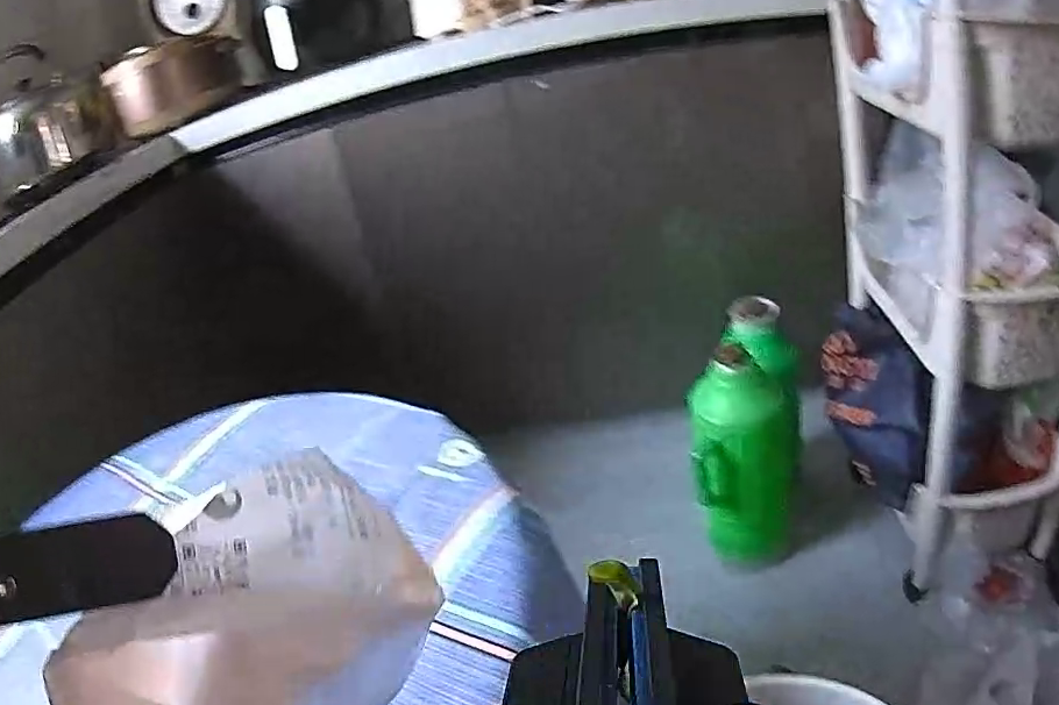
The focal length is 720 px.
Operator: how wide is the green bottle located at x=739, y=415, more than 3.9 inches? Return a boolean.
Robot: True
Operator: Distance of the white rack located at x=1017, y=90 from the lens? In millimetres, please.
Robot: 539 millimetres
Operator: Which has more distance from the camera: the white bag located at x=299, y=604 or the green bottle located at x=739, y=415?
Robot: The green bottle
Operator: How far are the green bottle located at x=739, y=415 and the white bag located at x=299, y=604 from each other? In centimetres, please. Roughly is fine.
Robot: 82 centimetres
